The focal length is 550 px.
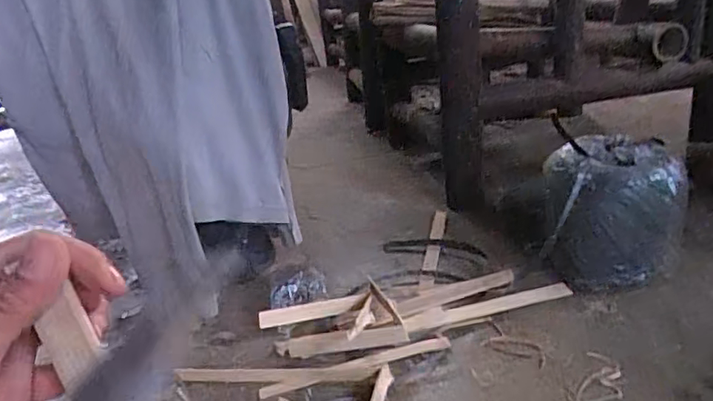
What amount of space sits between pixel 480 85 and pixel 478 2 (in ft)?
0.595

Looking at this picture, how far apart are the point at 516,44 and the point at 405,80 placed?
0.593 metres

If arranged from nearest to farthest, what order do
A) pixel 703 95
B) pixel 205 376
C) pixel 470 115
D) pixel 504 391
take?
pixel 504 391 < pixel 205 376 < pixel 703 95 < pixel 470 115

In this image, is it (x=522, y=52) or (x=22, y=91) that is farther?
(x=522, y=52)

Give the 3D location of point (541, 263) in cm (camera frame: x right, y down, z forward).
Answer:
(26.7, 9.0, 79.3)

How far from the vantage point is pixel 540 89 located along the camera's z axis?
117.5 cm

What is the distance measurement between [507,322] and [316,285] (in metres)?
0.289

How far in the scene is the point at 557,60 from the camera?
113.1cm

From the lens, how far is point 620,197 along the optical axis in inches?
29.14

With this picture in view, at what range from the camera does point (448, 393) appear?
0.645 m

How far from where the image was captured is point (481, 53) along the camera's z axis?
3.763 ft

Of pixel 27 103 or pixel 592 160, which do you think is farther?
pixel 592 160

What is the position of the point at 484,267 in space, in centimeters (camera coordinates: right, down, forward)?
(20.4, 10.7, 87.5)

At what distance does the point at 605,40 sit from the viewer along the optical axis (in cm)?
108.0

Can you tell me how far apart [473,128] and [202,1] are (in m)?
0.846

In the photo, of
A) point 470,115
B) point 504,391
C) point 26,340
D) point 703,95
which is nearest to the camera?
point 26,340

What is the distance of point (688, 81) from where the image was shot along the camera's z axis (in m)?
1.085

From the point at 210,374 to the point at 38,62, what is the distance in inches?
17.14

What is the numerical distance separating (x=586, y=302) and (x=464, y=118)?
2.172 feet

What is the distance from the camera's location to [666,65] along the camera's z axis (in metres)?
1.075

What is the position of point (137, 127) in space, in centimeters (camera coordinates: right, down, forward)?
(-25.0, -8.3, 62.9)

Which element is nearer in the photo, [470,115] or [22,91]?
[22,91]

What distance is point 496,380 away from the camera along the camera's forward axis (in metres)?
0.652
